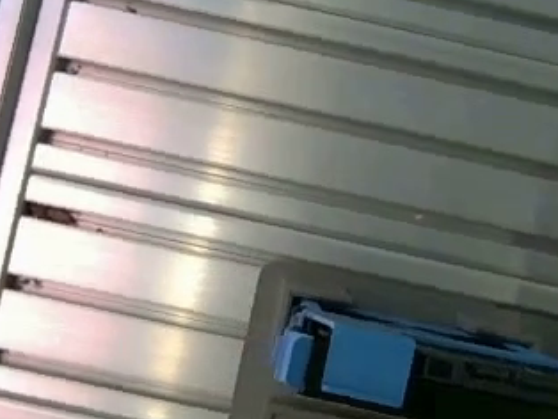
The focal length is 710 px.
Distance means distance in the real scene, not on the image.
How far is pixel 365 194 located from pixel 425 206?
0.110 feet

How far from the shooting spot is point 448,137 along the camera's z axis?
38.2 cm

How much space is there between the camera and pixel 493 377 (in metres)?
0.219

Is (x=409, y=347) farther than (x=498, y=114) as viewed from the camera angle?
No

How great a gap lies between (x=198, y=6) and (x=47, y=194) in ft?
0.430

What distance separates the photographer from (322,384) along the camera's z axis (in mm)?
216

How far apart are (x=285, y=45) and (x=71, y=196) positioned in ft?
0.466

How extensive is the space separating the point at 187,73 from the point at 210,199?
0.070m

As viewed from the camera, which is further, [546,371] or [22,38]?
[22,38]

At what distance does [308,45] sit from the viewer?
0.393 metres

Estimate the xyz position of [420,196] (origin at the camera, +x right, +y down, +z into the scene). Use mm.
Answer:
(77, -7, 380)

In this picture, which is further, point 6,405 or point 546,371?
point 6,405

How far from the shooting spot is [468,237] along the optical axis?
378 millimetres

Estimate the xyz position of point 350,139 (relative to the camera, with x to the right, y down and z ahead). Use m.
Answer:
(0.040, -0.038, 0.384)

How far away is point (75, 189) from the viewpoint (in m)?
0.386

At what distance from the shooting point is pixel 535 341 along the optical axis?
365 millimetres

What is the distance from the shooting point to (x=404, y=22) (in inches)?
15.31

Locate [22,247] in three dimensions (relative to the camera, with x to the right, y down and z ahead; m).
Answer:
(-0.137, 0.021, 0.383)

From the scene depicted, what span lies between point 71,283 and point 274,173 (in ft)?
0.405

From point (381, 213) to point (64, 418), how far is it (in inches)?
7.93

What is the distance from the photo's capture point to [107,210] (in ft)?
1.263
